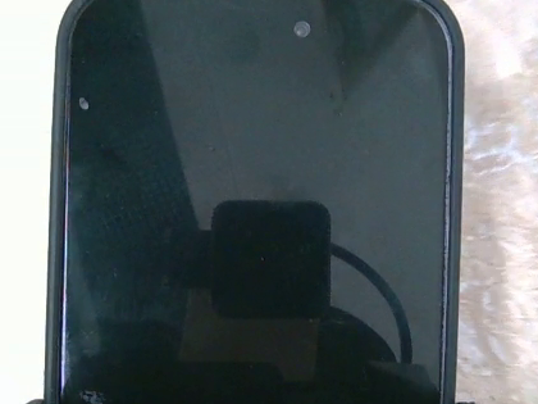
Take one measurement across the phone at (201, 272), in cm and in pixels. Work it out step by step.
True span ≈ 7.5 cm
Edge pixels: (50, 269), (457, 279)
Span in pixels = sqrt((457 - 50)^2 + (279 - 269)^2) = 407 px
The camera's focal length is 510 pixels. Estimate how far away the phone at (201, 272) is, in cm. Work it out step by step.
Distance from the camera = focal length * true span / span in pixels = 510 * 7.5 / 407 = 9.4 cm
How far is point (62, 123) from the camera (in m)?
0.091
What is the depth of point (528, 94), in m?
0.126
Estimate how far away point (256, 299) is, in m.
0.092
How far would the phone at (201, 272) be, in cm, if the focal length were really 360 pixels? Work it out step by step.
Distance from the camera = focal length * true span / span in pixels = 360 * 7.5 / 407 = 6.6 cm
